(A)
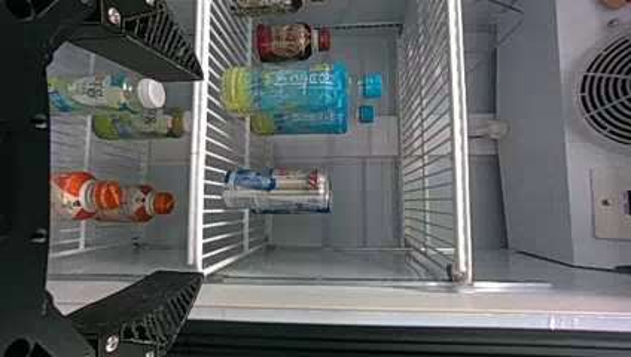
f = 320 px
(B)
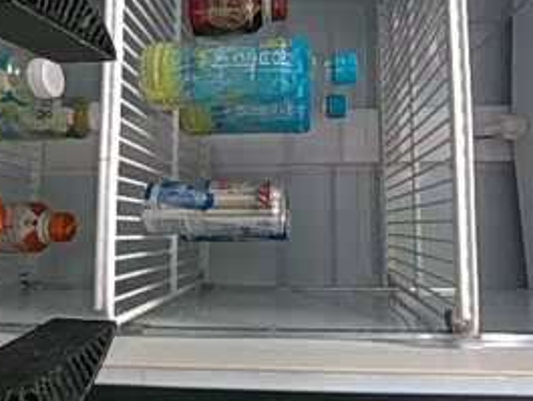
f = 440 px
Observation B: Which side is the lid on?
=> left
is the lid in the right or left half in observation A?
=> left
